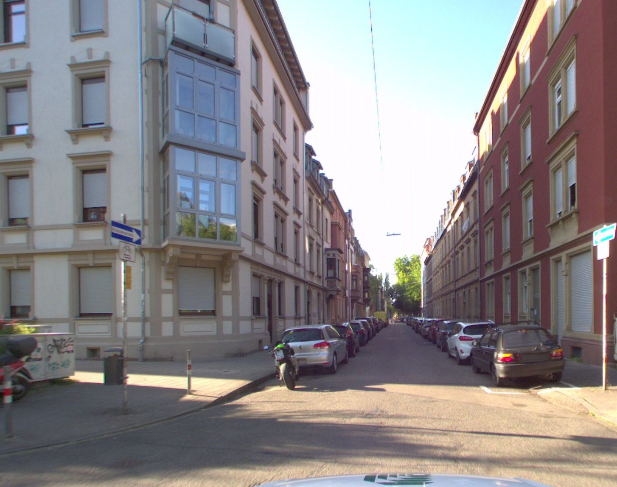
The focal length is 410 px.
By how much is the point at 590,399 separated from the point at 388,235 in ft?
99.3

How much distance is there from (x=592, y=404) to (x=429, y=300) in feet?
214

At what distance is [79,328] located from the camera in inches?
637

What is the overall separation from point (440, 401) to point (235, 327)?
10695 millimetres

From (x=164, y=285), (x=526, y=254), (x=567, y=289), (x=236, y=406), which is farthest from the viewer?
(x=526, y=254)

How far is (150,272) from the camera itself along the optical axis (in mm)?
15456

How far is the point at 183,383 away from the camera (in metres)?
10.2

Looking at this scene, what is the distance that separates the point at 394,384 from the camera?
894 cm

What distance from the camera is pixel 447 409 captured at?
6.36 m

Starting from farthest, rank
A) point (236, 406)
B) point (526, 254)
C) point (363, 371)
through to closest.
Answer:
point (526, 254)
point (363, 371)
point (236, 406)

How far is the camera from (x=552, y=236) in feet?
46.7

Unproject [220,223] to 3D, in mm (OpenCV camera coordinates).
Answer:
(-2890, -597, 15558)

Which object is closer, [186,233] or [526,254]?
[186,233]

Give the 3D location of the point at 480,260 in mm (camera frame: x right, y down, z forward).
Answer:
(11908, 964, 26979)

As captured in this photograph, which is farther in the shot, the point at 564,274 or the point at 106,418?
the point at 564,274

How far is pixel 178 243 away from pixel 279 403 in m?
8.30

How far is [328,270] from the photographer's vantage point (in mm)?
36201

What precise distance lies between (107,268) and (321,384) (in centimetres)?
1011

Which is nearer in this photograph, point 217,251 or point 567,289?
point 567,289

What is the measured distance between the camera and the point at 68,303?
16484mm

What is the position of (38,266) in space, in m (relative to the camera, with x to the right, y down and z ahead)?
(-9.41, 1.00, 17.15)

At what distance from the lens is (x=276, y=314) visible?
21420mm

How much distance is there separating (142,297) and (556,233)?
584 inches
